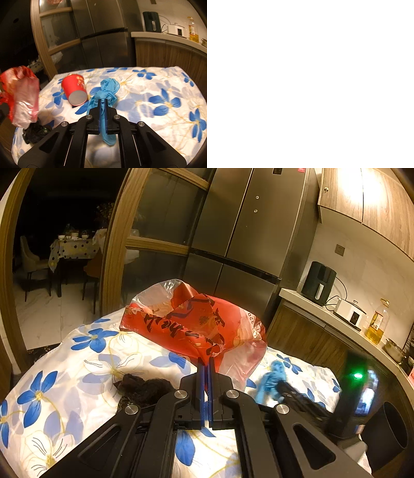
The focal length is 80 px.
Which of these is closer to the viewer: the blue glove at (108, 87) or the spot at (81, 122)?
the spot at (81, 122)
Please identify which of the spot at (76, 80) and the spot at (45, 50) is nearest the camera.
the spot at (76, 80)
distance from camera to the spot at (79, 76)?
approximately 235 mm
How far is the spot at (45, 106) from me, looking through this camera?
approximately 210 mm
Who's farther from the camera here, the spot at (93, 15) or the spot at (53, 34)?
the spot at (53, 34)
